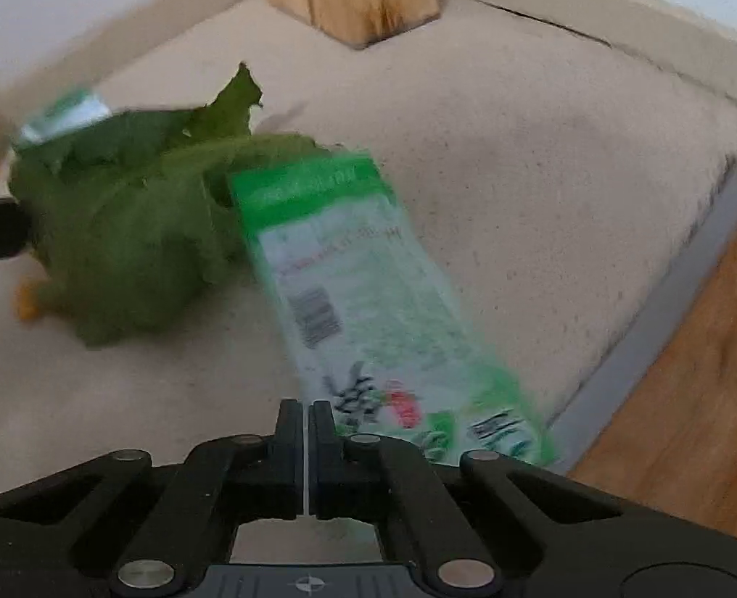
- Which one is deeper in the image, the green-and-white wrapper at column 369, row 299 or the table at column 529, row 147?
- The table.
- Tell me the distance from the viewpoint to the orange scrap at column 28, row 303.
- 0.245m.
- What's the straight distance from the spot at pixel column 89, row 135 over to the green-and-white wrapper at column 369, row 299?
- 0.149m.
- What is the depth value of the spot at pixel column 443, row 480?
- 0.090m.
- Between the orange scrap at column 28, row 303 and the table at column 529, row 147, what's the distance?
- 0.273m.
